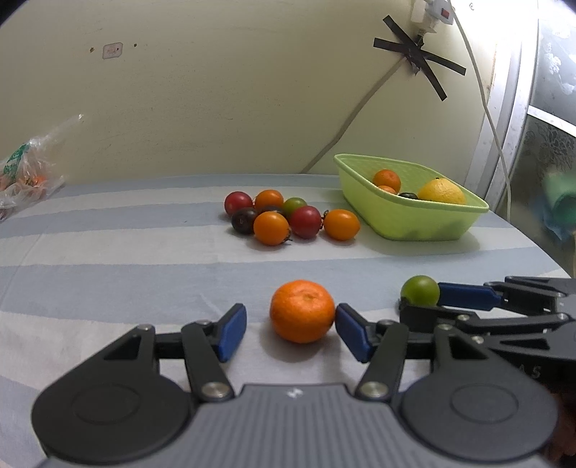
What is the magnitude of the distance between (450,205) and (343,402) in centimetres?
25.5

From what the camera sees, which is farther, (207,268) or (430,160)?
(430,160)

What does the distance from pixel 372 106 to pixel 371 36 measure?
136mm

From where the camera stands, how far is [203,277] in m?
0.202

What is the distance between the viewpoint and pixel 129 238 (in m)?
0.233

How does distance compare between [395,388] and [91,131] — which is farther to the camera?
[91,131]

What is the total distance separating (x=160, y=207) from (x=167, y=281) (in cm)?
14.3

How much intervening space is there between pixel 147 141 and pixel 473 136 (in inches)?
27.36

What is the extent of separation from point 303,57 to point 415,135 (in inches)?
10.75

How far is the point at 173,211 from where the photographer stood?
0.289 metres

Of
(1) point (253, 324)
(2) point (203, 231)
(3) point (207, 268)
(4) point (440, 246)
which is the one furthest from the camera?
(4) point (440, 246)

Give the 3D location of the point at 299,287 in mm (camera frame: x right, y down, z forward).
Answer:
(2, 22, 143)

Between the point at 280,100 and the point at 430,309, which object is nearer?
the point at 430,309

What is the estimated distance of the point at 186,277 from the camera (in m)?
0.199

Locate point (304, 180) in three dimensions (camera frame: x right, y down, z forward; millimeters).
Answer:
(14, -104, 427)

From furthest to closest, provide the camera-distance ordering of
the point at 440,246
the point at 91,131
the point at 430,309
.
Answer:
the point at 91,131 > the point at 440,246 > the point at 430,309

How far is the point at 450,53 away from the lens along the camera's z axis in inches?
14.82

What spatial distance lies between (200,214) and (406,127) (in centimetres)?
42.0

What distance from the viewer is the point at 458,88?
429 millimetres

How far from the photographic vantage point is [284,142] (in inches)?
16.90

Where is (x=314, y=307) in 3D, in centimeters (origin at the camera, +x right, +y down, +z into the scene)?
(1.0, 3.2, 13.5)

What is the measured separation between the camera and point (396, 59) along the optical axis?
376mm

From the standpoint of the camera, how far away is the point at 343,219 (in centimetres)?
25.7
